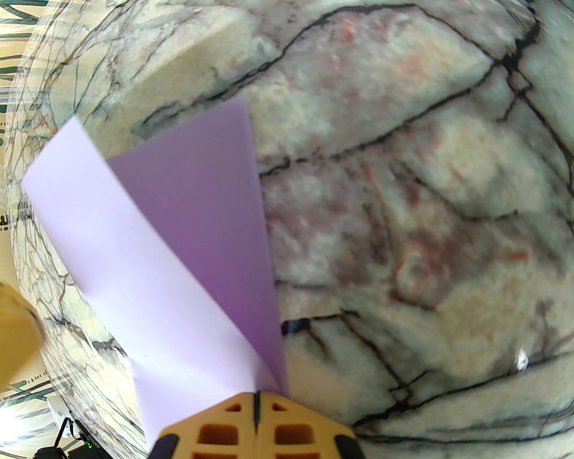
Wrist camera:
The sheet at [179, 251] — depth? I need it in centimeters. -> Estimated at 9.5 cm.
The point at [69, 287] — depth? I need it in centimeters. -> Estimated at 19.8 cm.
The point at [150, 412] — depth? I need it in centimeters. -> Estimated at 14.8 cm.
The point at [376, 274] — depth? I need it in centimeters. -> Estimated at 6.5 cm.
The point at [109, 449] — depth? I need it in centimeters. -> Estimated at 30.6 cm.
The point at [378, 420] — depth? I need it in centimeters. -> Estimated at 6.9 cm.
